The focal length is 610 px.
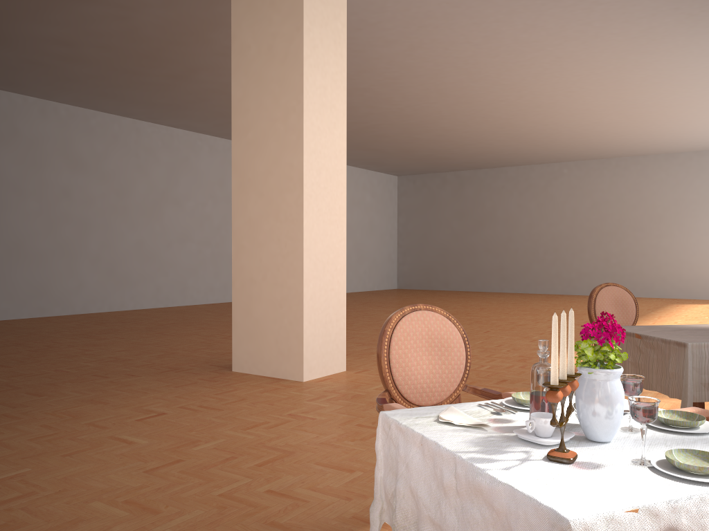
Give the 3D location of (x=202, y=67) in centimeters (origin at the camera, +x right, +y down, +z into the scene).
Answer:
(-231, -313, 934)

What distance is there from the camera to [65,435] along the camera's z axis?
3.82 meters

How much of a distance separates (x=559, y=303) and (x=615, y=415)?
46.4 feet

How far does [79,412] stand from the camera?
438cm

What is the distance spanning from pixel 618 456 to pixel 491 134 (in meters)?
13.8

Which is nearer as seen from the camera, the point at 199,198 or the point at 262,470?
the point at 262,470

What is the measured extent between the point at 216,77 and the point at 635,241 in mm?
12875

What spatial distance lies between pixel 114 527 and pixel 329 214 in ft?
12.1

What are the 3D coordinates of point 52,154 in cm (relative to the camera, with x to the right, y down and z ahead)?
(-561, -220, 1141)

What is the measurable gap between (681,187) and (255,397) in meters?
15.7

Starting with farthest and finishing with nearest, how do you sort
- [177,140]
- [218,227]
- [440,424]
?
[218,227], [177,140], [440,424]

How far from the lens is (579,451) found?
4.51 feet

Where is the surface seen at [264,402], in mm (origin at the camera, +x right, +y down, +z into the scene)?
(-690, 992, 4687)

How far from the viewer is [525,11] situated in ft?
23.6

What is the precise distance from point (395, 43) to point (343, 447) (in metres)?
6.27

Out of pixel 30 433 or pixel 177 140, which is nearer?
pixel 30 433

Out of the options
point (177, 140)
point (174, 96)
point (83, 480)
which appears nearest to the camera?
point (83, 480)

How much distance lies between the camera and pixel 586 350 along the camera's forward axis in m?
1.41

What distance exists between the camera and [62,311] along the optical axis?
458 inches

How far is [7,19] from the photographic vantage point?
24.5 ft

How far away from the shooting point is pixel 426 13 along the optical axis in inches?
286

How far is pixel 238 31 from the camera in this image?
5.84 m

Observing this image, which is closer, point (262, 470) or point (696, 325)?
point (262, 470)
